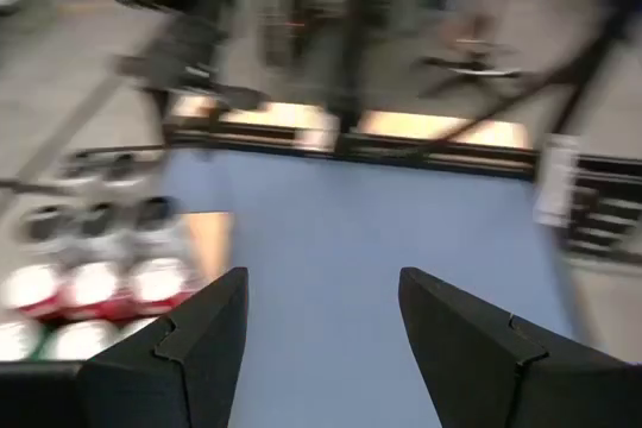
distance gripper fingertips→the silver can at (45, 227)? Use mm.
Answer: ~421 mm.
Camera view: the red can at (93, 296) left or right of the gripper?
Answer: Left.
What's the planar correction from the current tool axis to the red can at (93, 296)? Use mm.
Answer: Left by 214 mm / down by 159 mm.
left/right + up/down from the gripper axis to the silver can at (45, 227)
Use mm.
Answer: Left by 281 mm / down by 100 mm.
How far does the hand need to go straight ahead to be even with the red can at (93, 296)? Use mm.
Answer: ~249 mm.
